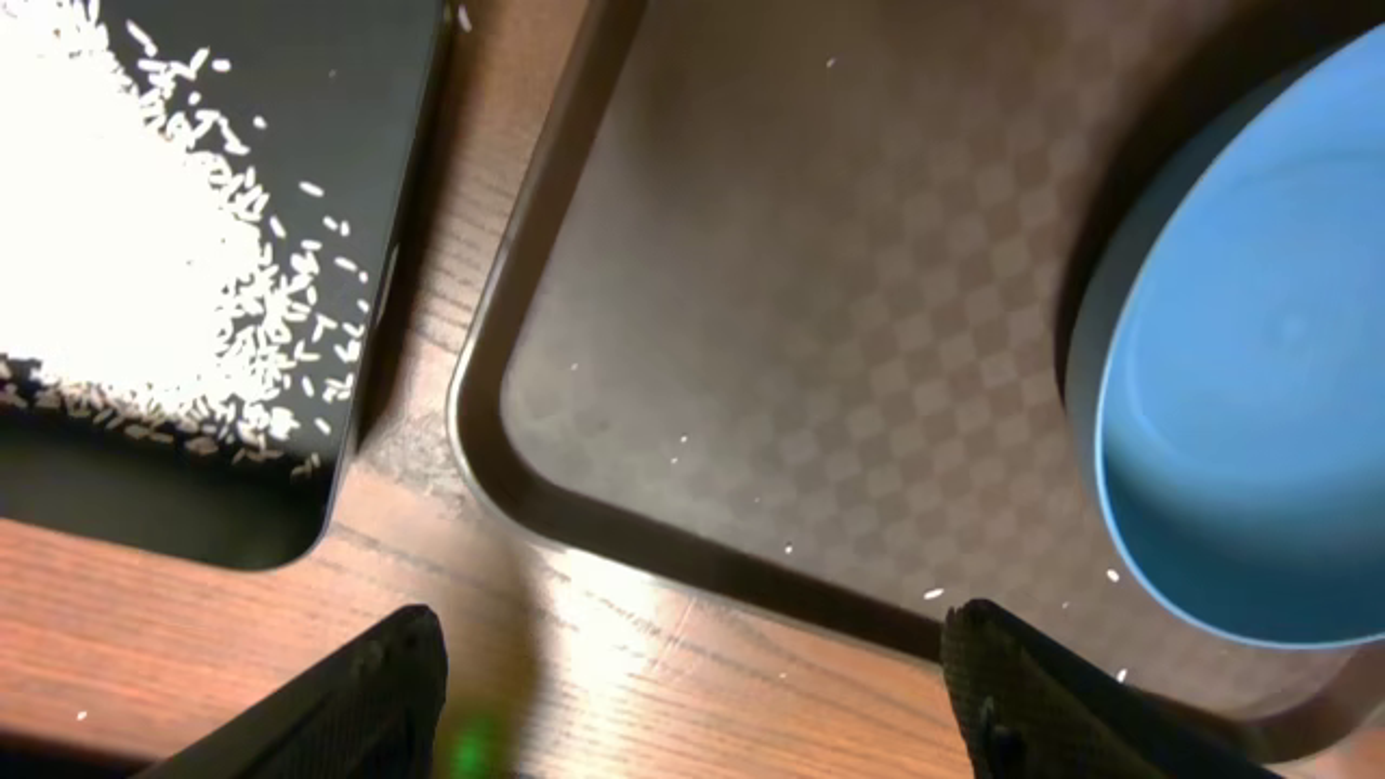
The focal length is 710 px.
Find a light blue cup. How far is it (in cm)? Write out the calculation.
Position in the image: (1228, 336)
Opposite edges: (1225, 115), (1225, 635)
Apparent span = 635 − 115 = 520 px
Physical span ≈ 17.3 cm
Depth = focal length × physical span / apparent span = 710 × 17.3 / 520 = 23.6 cm
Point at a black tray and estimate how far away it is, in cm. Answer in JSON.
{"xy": [838, 174], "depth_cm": 21.9}
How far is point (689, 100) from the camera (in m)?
0.21
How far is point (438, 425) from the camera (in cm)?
24.0
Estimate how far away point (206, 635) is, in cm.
26.2
